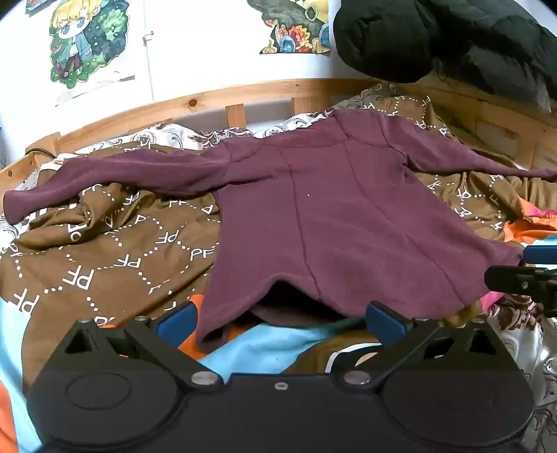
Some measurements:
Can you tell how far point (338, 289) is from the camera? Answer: The depth is 22.7 cm.
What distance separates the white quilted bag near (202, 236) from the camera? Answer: I don't see a white quilted bag.
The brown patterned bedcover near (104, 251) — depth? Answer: Roughly 27.5 cm from the viewpoint.
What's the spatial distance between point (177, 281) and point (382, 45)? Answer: I get 58.8 cm.
